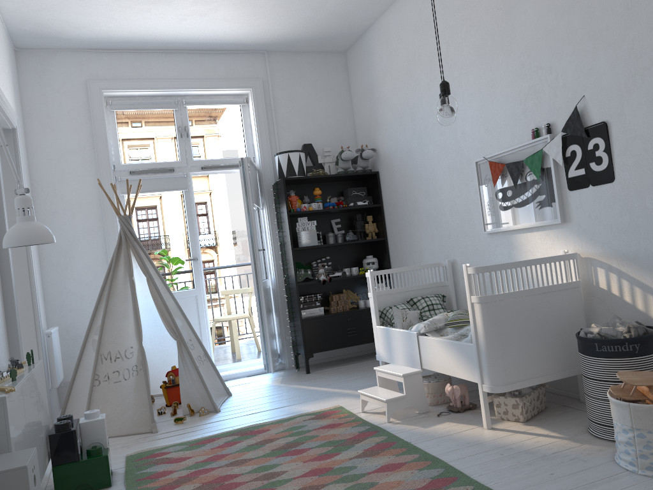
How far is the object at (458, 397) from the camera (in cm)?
320.8
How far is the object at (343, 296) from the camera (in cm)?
517.8
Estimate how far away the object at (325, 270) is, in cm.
516.6
